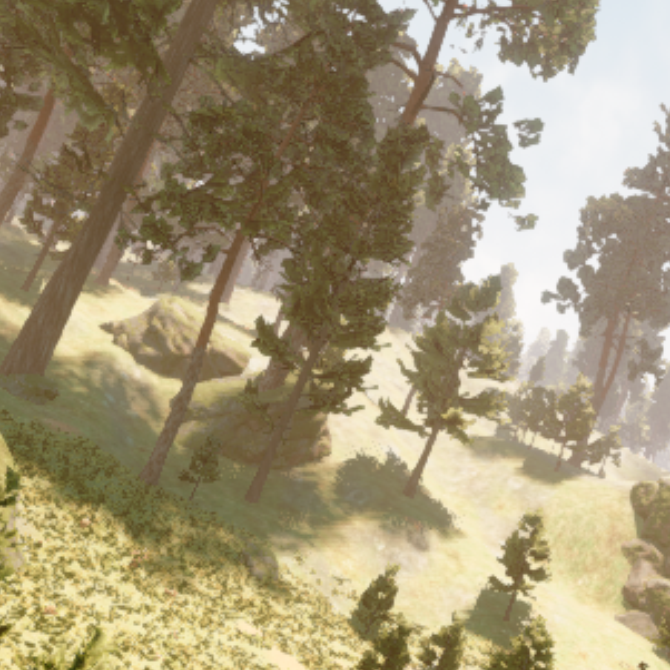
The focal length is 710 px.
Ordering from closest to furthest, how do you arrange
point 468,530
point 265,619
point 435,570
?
point 265,619
point 435,570
point 468,530

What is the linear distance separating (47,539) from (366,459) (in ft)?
93.6

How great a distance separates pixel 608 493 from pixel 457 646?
27.8 metres

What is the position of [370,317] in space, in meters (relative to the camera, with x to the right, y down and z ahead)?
(2.33, -1.00, 41.11)

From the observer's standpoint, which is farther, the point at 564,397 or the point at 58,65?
the point at 564,397

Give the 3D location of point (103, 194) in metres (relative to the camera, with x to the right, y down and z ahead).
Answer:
(-12.32, -7.73, 41.94)

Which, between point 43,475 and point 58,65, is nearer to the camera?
point 43,475

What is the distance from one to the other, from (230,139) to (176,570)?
22.6 metres

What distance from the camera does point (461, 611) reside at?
127 feet

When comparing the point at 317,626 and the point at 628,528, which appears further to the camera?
the point at 628,528

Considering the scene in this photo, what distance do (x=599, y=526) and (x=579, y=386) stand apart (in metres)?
13.8

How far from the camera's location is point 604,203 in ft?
223

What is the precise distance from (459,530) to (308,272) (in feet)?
68.9

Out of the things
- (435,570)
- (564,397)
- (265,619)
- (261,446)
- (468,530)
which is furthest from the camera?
(564,397)

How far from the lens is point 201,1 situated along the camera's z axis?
43.0m

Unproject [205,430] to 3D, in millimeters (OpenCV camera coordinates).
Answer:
(-7659, 6042, 46633)

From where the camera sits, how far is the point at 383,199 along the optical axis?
142 feet

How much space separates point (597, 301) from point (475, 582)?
38.6 m

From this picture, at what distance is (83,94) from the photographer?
41.8 metres

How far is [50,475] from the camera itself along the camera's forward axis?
107 feet

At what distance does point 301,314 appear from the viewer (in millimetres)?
42010

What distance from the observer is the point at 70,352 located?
4956 cm

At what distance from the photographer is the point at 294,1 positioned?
4790cm
